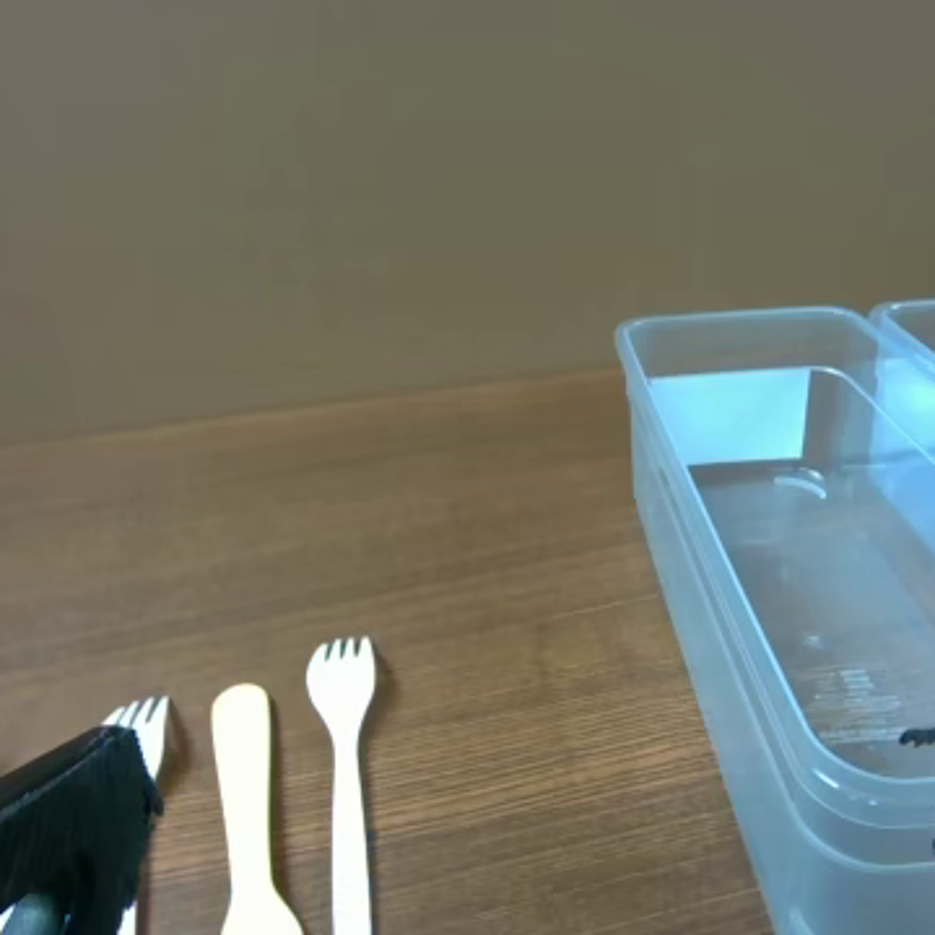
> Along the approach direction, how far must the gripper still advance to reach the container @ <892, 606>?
Looks like 24.9 cm.
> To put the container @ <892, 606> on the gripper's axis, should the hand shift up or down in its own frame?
The gripper should go down.
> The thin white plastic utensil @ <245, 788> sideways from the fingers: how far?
I'd say 11.3 cm to the left.
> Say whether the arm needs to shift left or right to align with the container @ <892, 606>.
Right, no doubt.
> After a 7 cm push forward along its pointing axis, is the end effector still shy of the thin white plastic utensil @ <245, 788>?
yes
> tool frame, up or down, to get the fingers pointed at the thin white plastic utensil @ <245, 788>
The gripper should go down.
